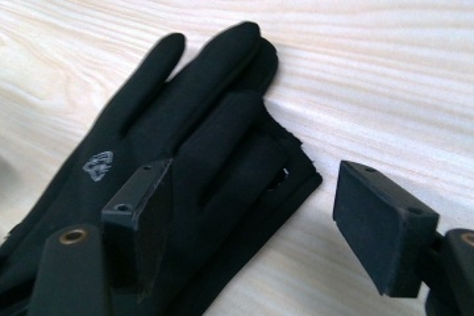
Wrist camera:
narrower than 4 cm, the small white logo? Yes.
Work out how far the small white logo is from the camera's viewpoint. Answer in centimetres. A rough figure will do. 14 cm.
